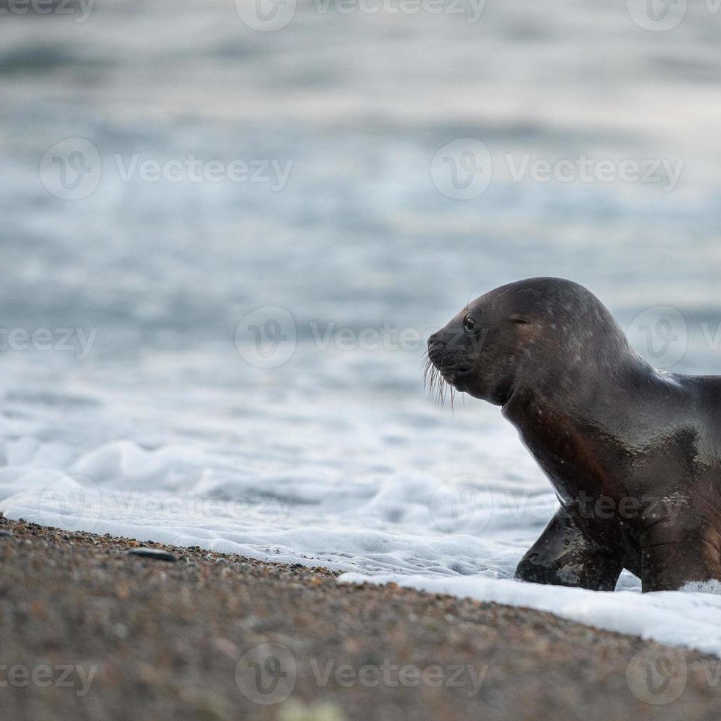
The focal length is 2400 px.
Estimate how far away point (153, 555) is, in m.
9.937
